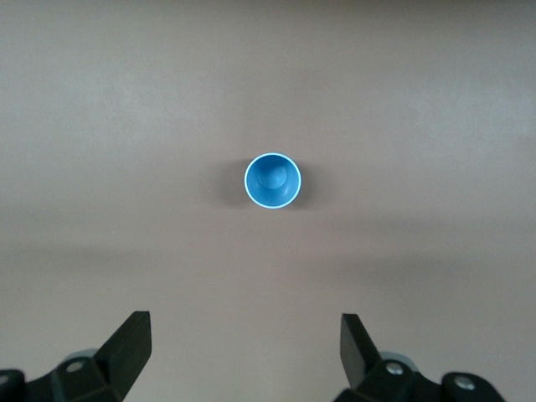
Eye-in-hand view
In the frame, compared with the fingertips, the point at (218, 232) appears higher.
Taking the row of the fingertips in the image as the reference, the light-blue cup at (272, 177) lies above it.
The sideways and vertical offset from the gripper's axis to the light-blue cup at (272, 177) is 0.02 m right and 0.06 m up.
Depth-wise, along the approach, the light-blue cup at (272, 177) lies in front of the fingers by 0.40 m.
